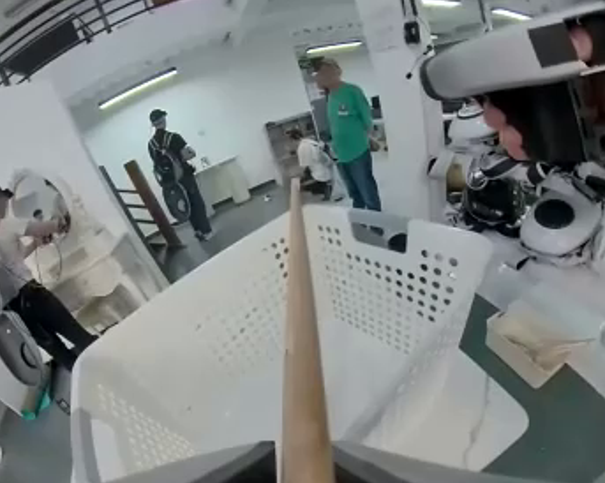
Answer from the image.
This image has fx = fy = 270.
Query: Range to the spot at pixel (x=267, y=147)?
Result: 15.3ft
Query: From this vantage point, how far off is the spot at pixel (x=104, y=147)?
Result: 11.8ft
Query: How far off is the spot at pixel (x=404, y=185) from whoever took this picture?
Result: 5.2ft
Query: Let me know the depth of the spot at pixel (x=177, y=247).
Result: 11.2ft
Query: I want to know how far the spot at pixel (x=334, y=274) is from the camera.
Result: 1.2ft
Query: checking depth order, the spot at pixel (x=459, y=277) or the spot at pixel (x=179, y=293) nearer the camera?
Result: The spot at pixel (x=459, y=277)
